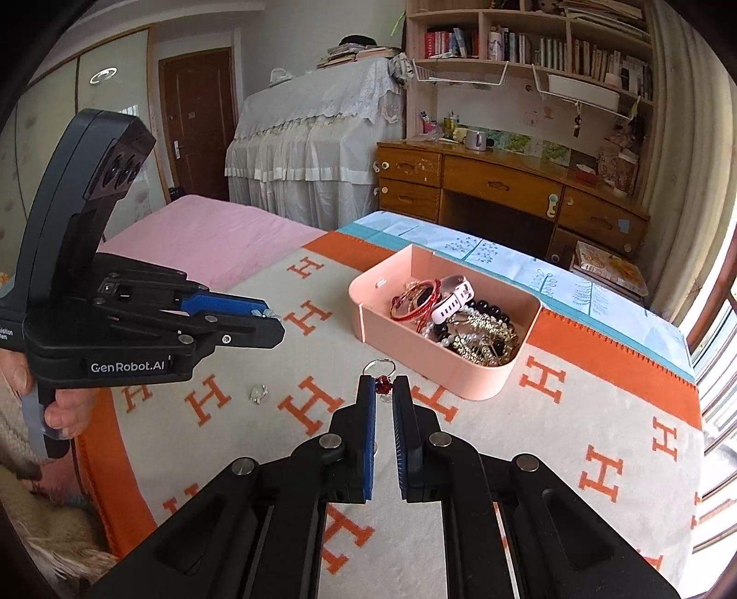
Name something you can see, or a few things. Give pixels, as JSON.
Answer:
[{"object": "ring", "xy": [380, 367]}]

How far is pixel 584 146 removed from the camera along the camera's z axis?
931mm

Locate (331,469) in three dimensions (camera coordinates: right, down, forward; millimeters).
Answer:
(-13, 41, 67)

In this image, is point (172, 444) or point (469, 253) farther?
point (469, 253)

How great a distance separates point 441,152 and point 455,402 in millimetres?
1070

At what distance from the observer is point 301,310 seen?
33.2 cm

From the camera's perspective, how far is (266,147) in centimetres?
149.0

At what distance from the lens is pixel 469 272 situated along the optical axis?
0.311m

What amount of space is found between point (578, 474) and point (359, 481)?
0.215 m

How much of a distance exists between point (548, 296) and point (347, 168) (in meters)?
1.197

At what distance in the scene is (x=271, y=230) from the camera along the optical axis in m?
0.826

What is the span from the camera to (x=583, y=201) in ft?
2.406

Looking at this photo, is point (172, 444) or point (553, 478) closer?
point (553, 478)

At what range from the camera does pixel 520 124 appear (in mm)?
1091

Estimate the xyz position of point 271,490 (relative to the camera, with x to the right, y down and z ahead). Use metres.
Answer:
(-0.028, 0.045, 0.059)

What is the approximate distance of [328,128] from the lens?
1.198 meters

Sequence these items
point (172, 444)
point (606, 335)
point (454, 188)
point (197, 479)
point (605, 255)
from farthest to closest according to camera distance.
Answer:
point (454, 188) → point (605, 255) → point (606, 335) → point (172, 444) → point (197, 479)

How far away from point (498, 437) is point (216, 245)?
92.3cm
